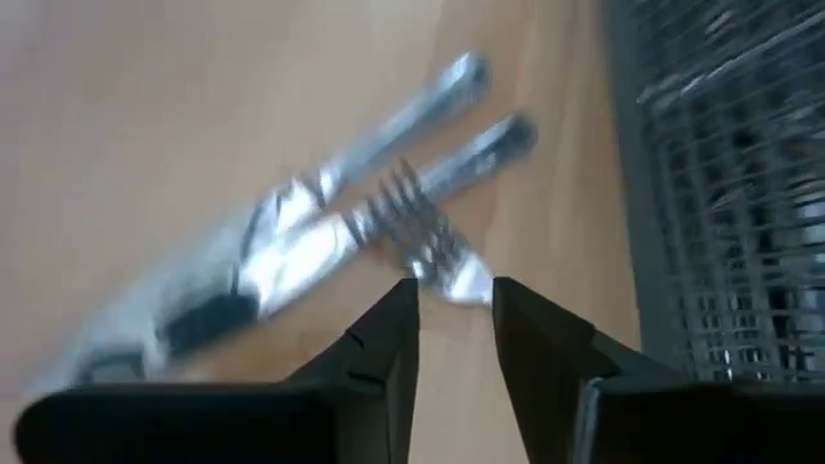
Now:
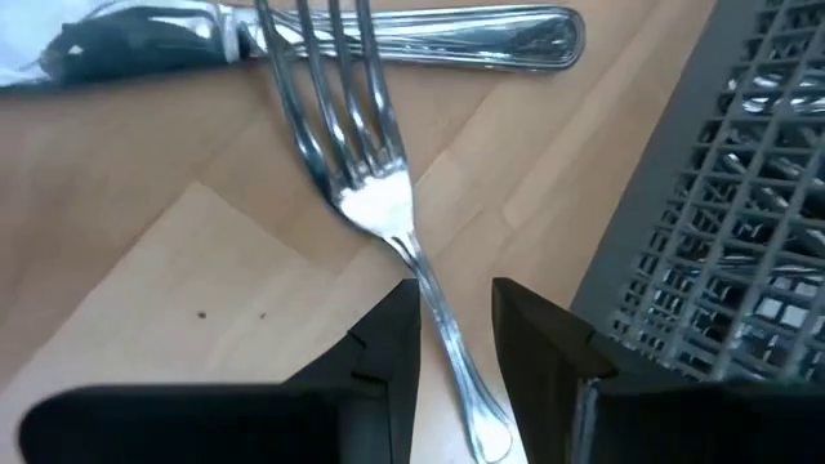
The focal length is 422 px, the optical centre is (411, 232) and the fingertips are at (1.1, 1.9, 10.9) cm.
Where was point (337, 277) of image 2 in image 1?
[467, 343]
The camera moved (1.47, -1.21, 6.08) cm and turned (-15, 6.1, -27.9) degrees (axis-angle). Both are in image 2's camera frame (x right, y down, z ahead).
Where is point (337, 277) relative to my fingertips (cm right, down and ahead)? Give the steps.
Same point in image 1: (467, 343)
Lens distortion: small
With the camera's turn undone = (467, 343) rotated by (15, -6.1, 27.9) degrees = (392, 236)
Shift in x = 392 - 337 = 55 px
Pixels from centre = 392 - 411 = -19 px
Depth = (focal length * move right - pixels from centre * move ahead) / shift = (422 * 1.47 - (-19) * 6.08) / 55 = (620.34 - (-115.52)) / 55 = 735.86 / 55 = 13.4 cm
Right of the camera = (x - centre x) * depth / focal length = (337 - 411) * 13.4 / 422 = -2.3 cm
Down from the camera = (y - centre y) * depth / focal length = (277 - 232) * 13.4 / 422 = 1.4 cm
Offset = (right, down, depth) - fingertips = (-2.3, 1.4, 13.4) - (1.1, 1.9, 10.9) = (-3.4, -0.5, 2.5) cm
If I closed now, would that point be between the fingertips? no
